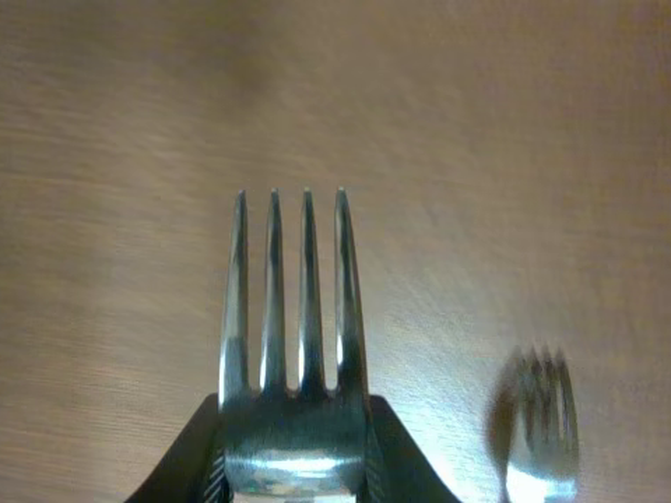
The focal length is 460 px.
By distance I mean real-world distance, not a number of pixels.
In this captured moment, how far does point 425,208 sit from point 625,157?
0.249 feet

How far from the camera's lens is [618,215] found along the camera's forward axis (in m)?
0.184

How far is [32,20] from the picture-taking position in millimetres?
155

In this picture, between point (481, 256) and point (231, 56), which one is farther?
point (481, 256)

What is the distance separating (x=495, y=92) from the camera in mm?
172

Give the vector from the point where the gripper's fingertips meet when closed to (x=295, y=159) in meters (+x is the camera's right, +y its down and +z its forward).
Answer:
(-0.006, -0.069, 0.077)

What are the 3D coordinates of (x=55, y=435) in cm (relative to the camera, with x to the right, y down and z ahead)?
(-12.4, 8.2, 18.9)

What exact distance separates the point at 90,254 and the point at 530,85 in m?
0.181

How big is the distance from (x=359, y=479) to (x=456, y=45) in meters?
0.152

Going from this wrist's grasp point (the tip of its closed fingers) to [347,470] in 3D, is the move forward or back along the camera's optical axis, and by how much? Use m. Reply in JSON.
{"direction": "back", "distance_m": 0.021}

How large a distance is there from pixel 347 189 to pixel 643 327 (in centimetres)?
13.1

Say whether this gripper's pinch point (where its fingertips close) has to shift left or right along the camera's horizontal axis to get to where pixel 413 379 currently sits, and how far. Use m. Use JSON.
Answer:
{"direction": "right", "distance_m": 0.041}

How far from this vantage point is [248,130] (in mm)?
168

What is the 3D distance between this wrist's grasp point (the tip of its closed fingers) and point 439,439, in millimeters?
125

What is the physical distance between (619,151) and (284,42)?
0.429 feet

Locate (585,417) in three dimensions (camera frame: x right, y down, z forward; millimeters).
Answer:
(103, 69, 199)

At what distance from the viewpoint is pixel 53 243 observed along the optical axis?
0.564ft

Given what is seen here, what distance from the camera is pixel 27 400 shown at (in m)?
0.185

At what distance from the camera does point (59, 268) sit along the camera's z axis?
17.4 centimetres

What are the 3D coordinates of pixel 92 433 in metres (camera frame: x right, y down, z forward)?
(-0.107, 0.081, 0.190)

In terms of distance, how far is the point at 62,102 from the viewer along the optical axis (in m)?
0.162

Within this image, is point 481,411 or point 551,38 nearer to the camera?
point 551,38

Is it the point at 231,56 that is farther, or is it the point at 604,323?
the point at 604,323

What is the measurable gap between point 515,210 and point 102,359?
178mm

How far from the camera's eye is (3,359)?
18.1 cm
